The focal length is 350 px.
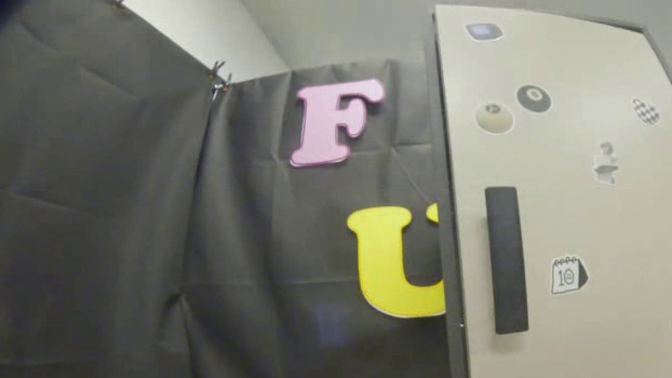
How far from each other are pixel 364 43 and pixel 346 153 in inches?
79.06

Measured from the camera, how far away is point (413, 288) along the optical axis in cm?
77.4

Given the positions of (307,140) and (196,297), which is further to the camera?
(307,140)

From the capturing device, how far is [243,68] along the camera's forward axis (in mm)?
2243

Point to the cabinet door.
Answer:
(585, 266)

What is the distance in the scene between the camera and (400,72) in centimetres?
113.3

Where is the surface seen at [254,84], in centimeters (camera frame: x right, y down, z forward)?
(-33.9, -45.8, 127.9)

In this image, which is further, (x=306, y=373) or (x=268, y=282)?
(x=268, y=282)

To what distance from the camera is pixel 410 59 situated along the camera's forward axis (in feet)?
3.829

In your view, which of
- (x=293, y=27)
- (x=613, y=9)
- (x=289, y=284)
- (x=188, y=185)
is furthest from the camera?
(x=293, y=27)

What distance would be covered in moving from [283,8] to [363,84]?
5.592 ft

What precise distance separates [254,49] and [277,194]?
190.0cm

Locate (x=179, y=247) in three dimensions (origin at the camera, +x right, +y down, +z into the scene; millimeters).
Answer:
(-489, 177, 973)

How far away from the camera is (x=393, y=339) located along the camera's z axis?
0.756 meters

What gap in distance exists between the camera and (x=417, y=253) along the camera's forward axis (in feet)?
2.680

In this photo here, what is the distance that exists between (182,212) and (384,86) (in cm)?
78.5

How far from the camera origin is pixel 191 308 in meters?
0.913

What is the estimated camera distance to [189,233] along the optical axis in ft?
3.314
